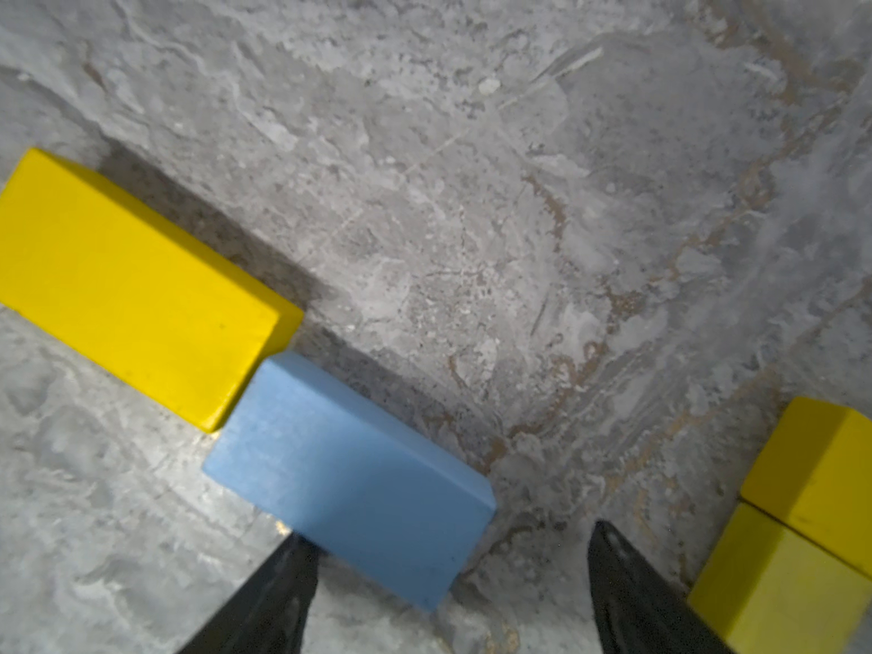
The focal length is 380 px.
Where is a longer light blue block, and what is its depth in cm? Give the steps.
Pixel: (311, 453)
Opposite edges: (236, 404), (469, 552)
Apparent span = √((469 − 236)² + (552 − 404)²) = 276 px
True span ≈ 6.0 cm
Distance = focal length × true span / apparent span = 380 × 6.0 / 276 = 8.3 cm
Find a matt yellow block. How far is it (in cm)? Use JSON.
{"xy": [74, 254], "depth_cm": 8.0}
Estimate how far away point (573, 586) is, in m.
0.104
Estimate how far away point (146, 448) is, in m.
0.096
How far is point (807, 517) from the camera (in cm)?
8.9
